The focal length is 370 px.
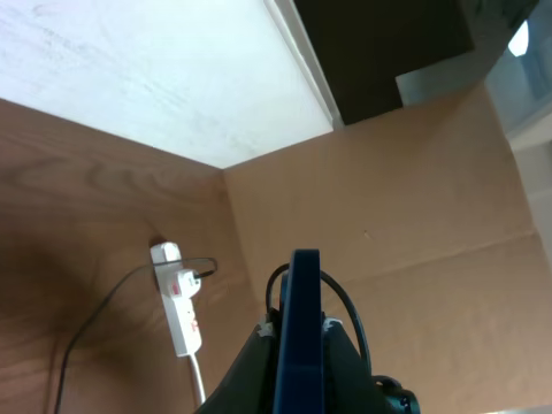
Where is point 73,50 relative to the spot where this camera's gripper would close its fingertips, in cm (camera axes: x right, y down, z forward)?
(-23.4, -21.1, 34.1)

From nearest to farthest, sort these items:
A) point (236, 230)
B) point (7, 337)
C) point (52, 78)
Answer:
1. point (7, 337)
2. point (52, 78)
3. point (236, 230)

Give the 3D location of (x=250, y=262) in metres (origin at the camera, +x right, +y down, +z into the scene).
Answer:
(-0.072, 0.160, 1.085)

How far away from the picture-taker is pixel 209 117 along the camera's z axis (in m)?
0.72

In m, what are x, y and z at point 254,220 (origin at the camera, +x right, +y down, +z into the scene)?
(-0.059, 0.038, 1.087)

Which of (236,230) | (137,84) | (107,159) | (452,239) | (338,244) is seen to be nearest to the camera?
(137,84)

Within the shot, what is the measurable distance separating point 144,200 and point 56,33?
366 mm

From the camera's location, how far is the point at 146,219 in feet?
2.36

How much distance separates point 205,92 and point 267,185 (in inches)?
19.21

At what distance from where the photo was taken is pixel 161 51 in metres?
0.48

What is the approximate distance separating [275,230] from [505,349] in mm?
654

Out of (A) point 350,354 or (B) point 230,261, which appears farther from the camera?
(B) point 230,261

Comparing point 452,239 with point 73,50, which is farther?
point 452,239

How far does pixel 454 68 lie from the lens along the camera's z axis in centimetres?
93.9

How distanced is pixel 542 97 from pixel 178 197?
3.26 m

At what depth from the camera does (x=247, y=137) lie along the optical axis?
2.944 ft

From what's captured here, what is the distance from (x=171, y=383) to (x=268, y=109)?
1.741 feet

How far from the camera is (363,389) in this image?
6.1cm

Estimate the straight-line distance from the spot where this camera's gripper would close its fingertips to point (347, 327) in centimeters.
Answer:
92.8

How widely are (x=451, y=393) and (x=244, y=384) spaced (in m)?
1.03

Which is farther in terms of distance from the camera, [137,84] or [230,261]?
[230,261]

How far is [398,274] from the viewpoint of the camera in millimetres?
946

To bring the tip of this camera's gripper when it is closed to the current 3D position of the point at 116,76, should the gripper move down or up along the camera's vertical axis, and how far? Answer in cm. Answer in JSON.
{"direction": "up", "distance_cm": 20.7}

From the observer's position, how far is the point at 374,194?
3.195 feet

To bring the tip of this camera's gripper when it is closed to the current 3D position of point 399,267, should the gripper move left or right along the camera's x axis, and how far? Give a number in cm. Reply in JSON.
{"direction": "right", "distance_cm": 31.4}

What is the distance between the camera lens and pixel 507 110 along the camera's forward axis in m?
3.07

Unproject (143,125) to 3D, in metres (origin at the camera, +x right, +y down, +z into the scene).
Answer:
(-0.237, -0.145, 0.688)
